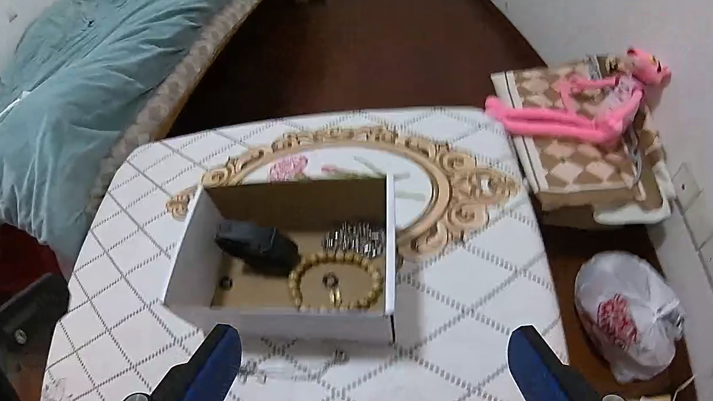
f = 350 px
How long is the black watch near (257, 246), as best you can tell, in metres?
0.077
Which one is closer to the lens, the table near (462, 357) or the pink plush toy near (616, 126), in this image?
table
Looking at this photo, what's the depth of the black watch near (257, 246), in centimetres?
28.9
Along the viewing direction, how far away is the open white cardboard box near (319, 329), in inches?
9.8
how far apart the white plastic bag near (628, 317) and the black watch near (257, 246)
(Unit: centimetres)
61.6
